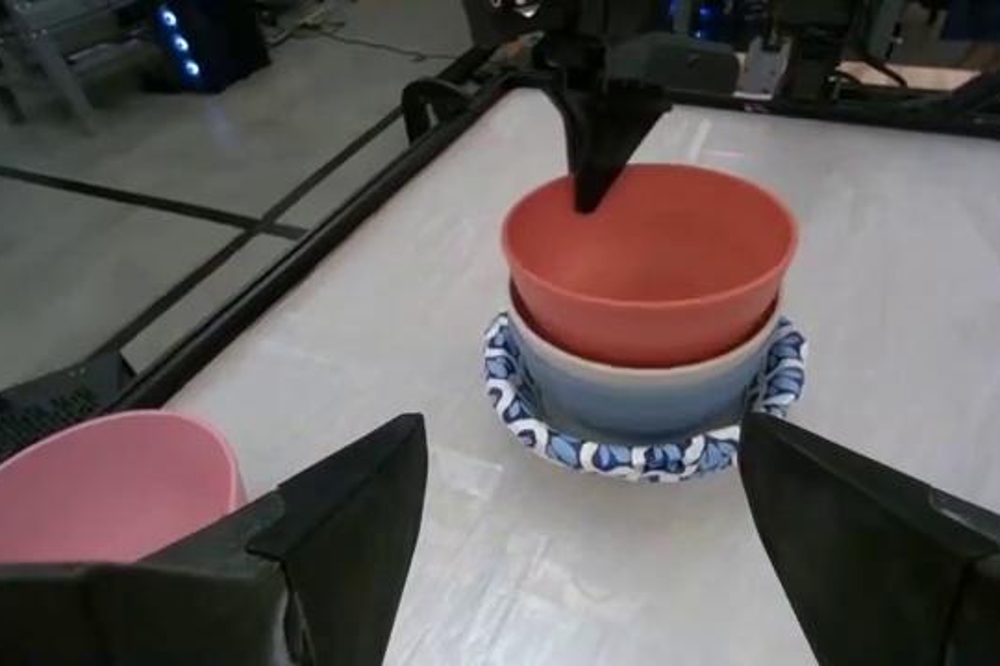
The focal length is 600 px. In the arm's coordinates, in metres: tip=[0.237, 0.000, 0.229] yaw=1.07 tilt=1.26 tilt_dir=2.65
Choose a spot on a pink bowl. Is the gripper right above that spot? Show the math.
Pink bowl: at (117, 487)
Going straight down, the gripper lands: below the picture
Offset right in the picture ≈ -0.243 m
Offset up in the picture ≈ 0.134 m
Picture right, in the arm's axes = (cos(yaw), sin(yaw)) = (cos(1.07), sin(1.07)) = (0.480, 0.877)
Picture up, in the arm's axes = (-sin(yaw), cos(yaw)) = (-0.877, 0.480)
Move = offset right × picture right + offset up × picture up = -0.243 × (0.480, 0.877) + 0.134 × (-0.877, 0.480) = (-0.234, -0.149) m
Target = tip + move = (0.237, 0.000) + (-0.234, -0.149) = (0.003, -0.149) m
Distance to move = √((-0.234)² + (-0.149)²) = 0.277 m
Lined up (within 0.02 m)? 0.277 ≥ 0.02, so no
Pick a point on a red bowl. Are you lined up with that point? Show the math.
Red bowl: at (647, 276)
Going straight down, the gripper lands: below the picture
Offset right in the picture ≈ 0.058 m
Offset up in the picture ≈ 0.236 m
Picture right, in the arm's axes = (cos(yaw), sin(yaw)) = (cos(1.07), sin(1.07)) = (0.480, 0.877)
Picture up, in the arm's axes = (-sin(yaw), cos(yaw)) = (-0.877, 0.480)
Move = offset right × picture right + offset up × picture up = 0.058 × (0.480, 0.877) + 0.236 × (-0.877, 0.480) = (-0.179, 0.164) m
Target = tip + move = (0.237, 0.000) + (-0.179, 0.164) = (0.058, 0.164) m
Distance to move = √((-0.179)² + 0.164²) = 0.243 m
Lined up (within 0.02 m)? 0.243 ≥ 0.02, so no
